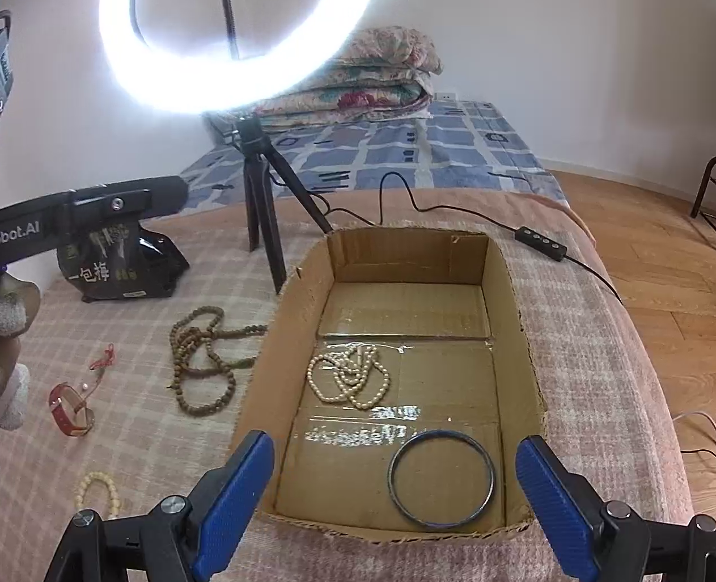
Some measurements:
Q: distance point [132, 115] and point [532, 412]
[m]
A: 1.075m
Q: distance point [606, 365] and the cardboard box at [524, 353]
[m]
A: 0.122m
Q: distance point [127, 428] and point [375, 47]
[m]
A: 1.057m
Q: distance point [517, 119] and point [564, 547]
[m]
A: 1.682m
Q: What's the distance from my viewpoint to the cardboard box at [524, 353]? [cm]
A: 20.7cm
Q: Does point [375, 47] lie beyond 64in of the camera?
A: No
